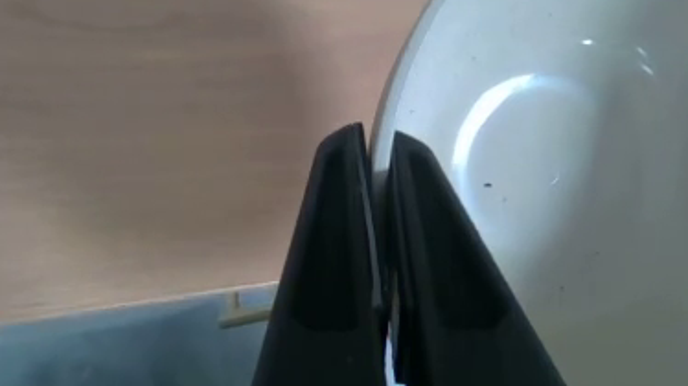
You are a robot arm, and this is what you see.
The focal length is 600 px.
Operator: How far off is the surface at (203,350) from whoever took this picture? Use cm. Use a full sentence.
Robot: In camera coordinates, the surface at (203,350) has a depth of 96.7 centimeters.
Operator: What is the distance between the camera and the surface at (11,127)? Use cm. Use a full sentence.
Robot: The estimated depth of the surface at (11,127) from the camera is 19.0 centimeters.
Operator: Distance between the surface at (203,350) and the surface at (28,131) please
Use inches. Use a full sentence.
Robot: The segment joining the surface at (203,350) and the surface at (28,131) has a length of 32.7 inches.
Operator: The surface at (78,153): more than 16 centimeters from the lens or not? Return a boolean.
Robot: true
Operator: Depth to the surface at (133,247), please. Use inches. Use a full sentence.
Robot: Measured from the camera, the surface at (133,247) is 7.9 inches away.
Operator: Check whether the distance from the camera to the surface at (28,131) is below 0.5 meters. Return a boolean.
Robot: true
